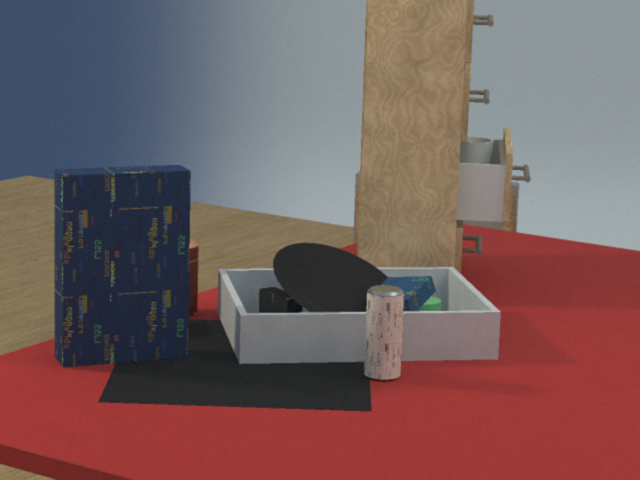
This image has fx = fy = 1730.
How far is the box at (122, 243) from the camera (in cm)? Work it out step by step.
Actual size ≈ 29.2 cm
Edge pixels: (122, 167), (122, 362)
Apparent size = 362 - 167 = 195 px
Distance from the camera = focal length × actual size / apparent size = 1730 × 29.2 / 195 = 259.1 cm
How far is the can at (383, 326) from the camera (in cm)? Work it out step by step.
Actual size ≈ 14.0 cm
Edge pixels: (381, 381), (385, 285)
Apparent size = √((385 - 381)² + (381 - 285)²) = 96 px
Distance from the camera = focal length × actual size / apparent size = 1730 × 14.0 / 96 = 252.3 cm
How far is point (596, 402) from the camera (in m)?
2.45
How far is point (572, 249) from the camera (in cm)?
344.9
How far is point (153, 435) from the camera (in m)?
2.25
